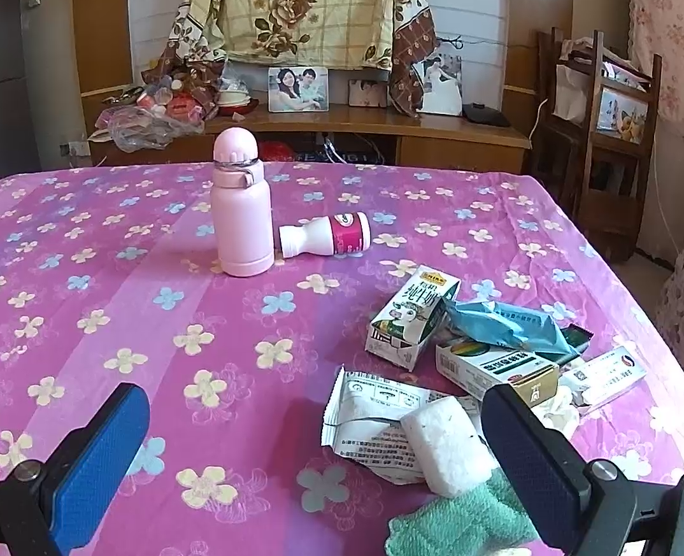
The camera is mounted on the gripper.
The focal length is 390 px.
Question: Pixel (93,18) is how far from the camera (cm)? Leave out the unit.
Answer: 129.5

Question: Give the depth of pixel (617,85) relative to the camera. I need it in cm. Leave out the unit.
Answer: 108.8

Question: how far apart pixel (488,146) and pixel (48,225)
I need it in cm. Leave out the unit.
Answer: 146.2

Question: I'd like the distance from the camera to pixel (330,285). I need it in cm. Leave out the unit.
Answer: 44.1

